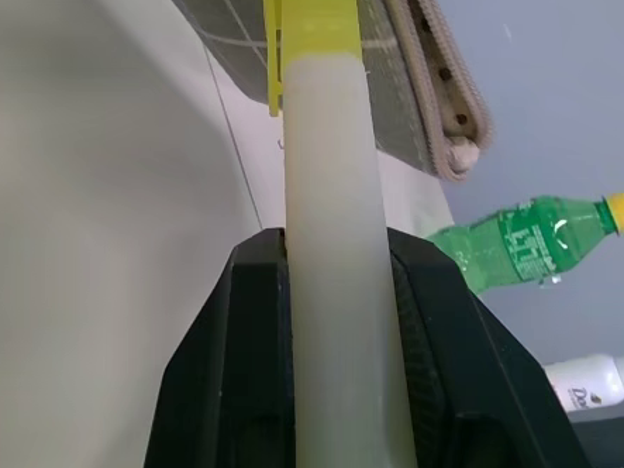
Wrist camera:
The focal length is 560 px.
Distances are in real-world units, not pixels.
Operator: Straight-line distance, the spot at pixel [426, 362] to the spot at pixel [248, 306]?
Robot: 2.2 cm.
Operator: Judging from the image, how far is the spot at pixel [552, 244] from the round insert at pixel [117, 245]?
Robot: No round insert in this image.
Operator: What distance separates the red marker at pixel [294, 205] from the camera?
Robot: Red marker not found.
